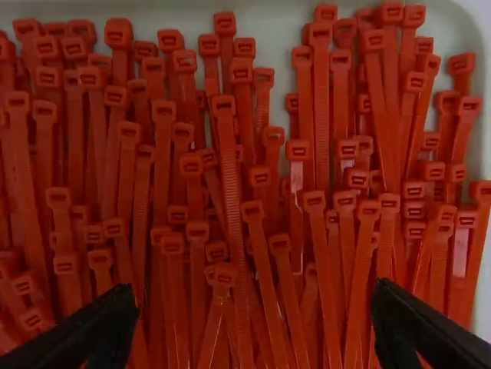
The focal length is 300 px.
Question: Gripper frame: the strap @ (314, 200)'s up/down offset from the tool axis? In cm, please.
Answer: up: 1.2

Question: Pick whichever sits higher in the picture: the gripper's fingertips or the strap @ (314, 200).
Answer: the strap @ (314, 200)

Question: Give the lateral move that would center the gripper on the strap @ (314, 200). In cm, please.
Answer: right: 2.6

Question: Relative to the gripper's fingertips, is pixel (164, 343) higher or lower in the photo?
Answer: lower

